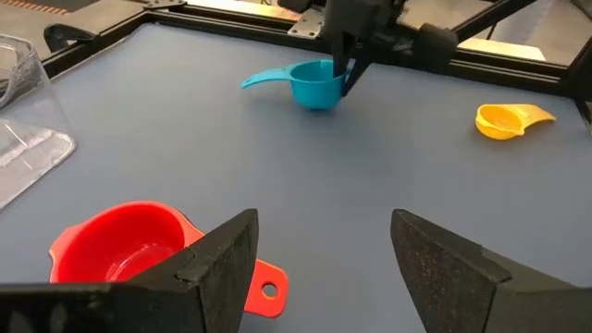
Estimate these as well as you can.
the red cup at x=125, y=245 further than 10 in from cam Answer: nope
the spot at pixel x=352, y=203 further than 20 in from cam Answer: nope
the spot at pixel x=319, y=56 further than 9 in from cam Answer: yep
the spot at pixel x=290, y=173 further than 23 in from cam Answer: nope
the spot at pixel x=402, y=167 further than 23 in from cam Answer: nope
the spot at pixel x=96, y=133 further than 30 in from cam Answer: nope
